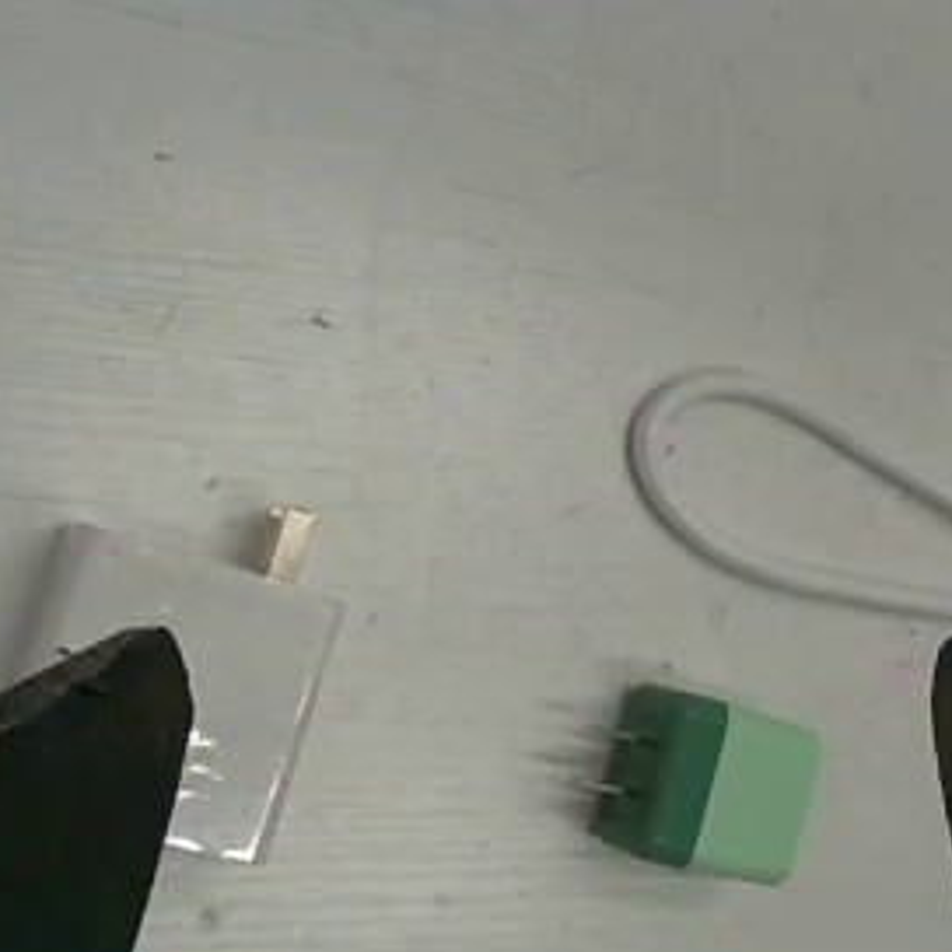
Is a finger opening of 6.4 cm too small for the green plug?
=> No
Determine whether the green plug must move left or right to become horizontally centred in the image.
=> Left
